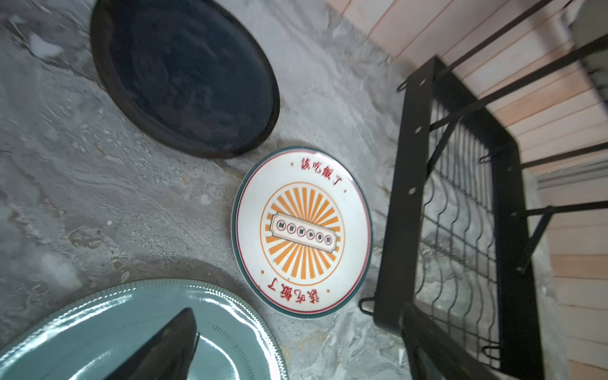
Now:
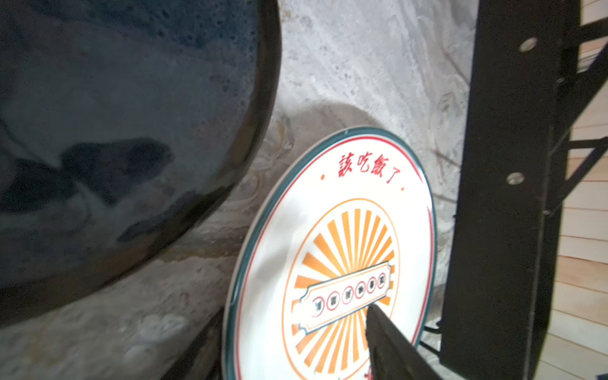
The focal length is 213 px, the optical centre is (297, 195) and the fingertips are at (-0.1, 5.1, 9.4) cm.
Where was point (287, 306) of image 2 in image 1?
[265, 214]
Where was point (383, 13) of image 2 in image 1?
[339, 115]
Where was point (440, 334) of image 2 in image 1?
[374, 301]
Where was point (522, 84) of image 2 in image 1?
[416, 146]
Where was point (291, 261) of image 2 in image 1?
[271, 194]
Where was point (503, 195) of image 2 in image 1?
[407, 201]
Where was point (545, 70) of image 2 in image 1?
[423, 139]
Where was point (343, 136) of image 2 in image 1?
[304, 149]
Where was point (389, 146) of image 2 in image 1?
[333, 163]
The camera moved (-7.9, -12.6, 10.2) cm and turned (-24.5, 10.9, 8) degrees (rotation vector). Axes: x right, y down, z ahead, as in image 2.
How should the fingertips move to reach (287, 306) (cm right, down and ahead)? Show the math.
Same point in image 1: (265, 214)
Lens distortion: small
Without the rotation = (265, 214) rotated by (24.5, -10.9, -8) degrees = (215, 127)
Parallax in y = 127 - 306 = -179 px
Pixels from centre = 127 - 195 = -68 px
Depth = (focal length * move down - pixels from centre * move ahead) / parallax = (213 * (-12.6) - (-68) * 10.2) / (-179) = (-2683.8 - (-693.6)) / (-179) = -1990.2 / (-179) = 11.1 cm
Right of the camera: about -0.5 cm
Down from the camera: about 5.4 cm
Offset = (right, down, depth) - fingertips = (-0.5, 5.4, 11.1) - (-0.1, 5.1, 9.4) = (-0.4, 0.3, 1.7) cm
Between the fingers? maybe
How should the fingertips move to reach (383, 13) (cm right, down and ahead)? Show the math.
Same point in image 1: (339, 115)
Lens distortion: small
Without the rotation = (339, 115) rotated by (24.5, -10.9, -8) degrees = (281, -20)
Parallax in x = 281 - 383 = -102 px
Pixels from centre = 281 - 297 = -16 px
Depth = (focal length * move right - pixels from centre * move ahead) / parallax = (213 * (-7.9) - (-16) * 10.2) / (-102) = (-1682.7 - (-163.2)) / (-102) = -1519.5 / (-102) = 14.9 cm
Right of the camera: about 6.0 cm
Down from the camera: about -11.9 cm
Offset = (right, down, depth) - fingertips = (6.0, -11.9, 14.9) - (-0.1, 5.1, 9.4) = (6.1, -17.0, 5.5) cm
Between the fingers? no
